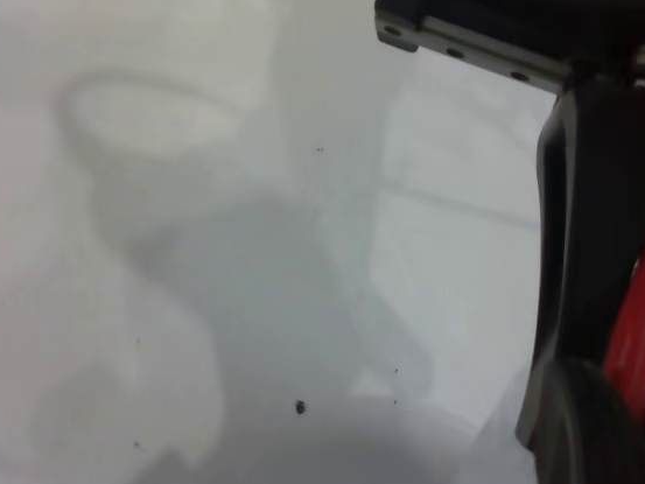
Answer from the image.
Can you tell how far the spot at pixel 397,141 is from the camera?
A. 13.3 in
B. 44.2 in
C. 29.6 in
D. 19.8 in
A

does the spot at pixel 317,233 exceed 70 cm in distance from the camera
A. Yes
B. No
B

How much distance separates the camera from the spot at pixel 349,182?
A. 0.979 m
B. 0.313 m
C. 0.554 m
B

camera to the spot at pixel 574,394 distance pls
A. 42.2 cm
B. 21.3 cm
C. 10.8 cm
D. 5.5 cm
C

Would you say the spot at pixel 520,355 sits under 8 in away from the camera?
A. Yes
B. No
B

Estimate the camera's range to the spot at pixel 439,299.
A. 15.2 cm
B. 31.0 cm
B

